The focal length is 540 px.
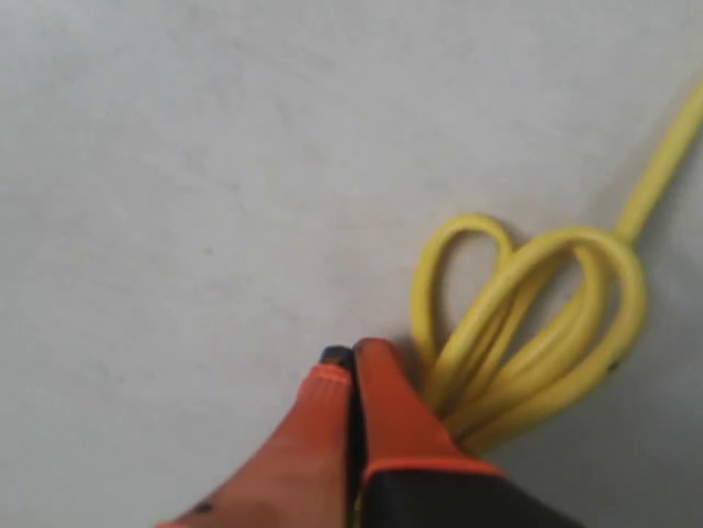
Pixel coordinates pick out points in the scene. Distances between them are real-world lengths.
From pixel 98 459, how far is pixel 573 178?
5.76 inches

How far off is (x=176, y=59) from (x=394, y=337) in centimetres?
8.2

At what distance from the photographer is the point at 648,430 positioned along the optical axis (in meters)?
0.14

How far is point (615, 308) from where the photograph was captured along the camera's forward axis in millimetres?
125

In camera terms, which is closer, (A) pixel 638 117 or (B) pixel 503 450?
(A) pixel 638 117

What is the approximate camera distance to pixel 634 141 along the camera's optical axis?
0.12 m

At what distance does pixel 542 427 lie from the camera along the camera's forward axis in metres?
0.14

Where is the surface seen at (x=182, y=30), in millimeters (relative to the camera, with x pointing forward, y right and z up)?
(117, -36, 45)

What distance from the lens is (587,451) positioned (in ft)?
0.47

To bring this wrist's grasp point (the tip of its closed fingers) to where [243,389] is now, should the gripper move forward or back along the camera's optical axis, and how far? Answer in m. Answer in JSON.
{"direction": "forward", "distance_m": 0.024}

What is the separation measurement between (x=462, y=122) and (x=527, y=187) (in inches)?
0.82

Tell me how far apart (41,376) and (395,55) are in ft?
0.41

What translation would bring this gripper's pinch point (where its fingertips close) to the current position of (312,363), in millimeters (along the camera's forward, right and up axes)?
(20, -11, 2)

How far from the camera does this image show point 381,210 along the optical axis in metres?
0.13

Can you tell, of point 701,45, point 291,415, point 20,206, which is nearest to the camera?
point 291,415

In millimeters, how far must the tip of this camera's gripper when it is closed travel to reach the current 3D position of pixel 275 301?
31

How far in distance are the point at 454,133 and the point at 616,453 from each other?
3.71 inches

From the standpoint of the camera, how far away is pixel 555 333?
0.392 feet

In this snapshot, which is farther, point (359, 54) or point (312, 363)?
point (312, 363)

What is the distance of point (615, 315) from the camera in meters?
0.13

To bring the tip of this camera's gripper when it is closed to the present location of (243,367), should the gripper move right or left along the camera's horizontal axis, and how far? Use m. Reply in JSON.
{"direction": "left", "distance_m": 0.029}

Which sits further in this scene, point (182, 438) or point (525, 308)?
point (182, 438)

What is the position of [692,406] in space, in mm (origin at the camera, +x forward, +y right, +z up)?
(136, 85, -41)

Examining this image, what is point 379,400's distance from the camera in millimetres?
91

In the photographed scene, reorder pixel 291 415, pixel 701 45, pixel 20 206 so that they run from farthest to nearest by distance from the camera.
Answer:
1. pixel 20 206
2. pixel 701 45
3. pixel 291 415

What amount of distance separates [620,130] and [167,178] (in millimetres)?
101

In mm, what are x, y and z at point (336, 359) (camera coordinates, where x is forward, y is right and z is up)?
(108, -3, -23)
